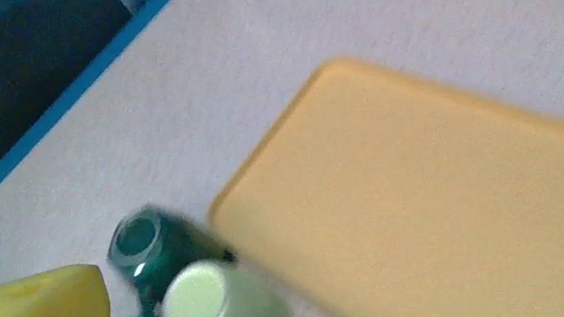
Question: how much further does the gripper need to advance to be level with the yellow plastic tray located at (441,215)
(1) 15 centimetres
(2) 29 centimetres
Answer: 2

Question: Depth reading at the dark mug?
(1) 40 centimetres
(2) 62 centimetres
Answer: 1

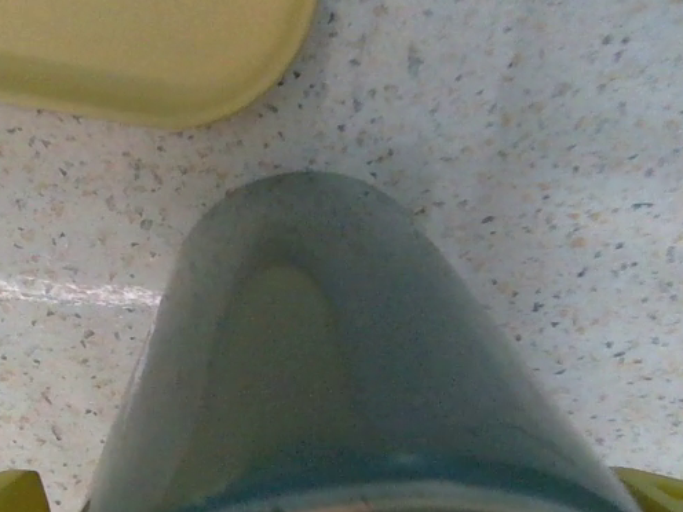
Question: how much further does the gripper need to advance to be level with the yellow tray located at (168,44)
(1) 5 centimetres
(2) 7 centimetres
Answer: 2

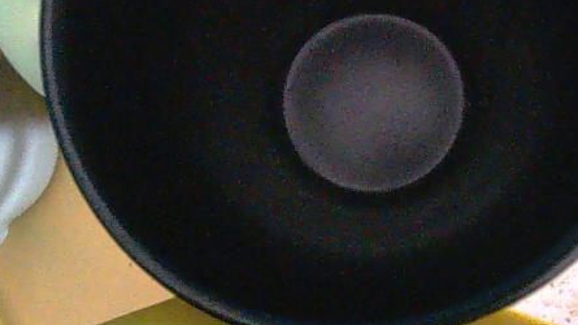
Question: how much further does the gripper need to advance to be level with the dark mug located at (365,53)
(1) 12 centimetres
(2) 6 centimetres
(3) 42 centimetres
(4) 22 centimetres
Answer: 2

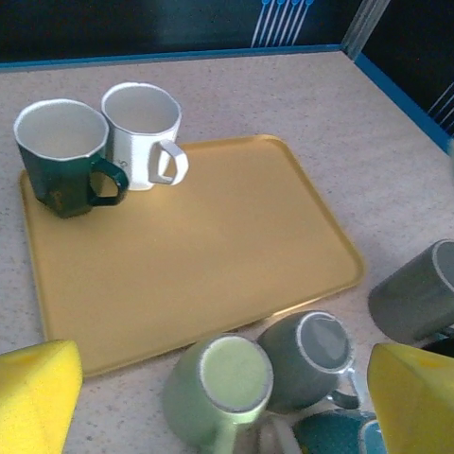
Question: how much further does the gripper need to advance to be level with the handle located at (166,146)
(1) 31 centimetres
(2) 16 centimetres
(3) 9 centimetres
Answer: 1

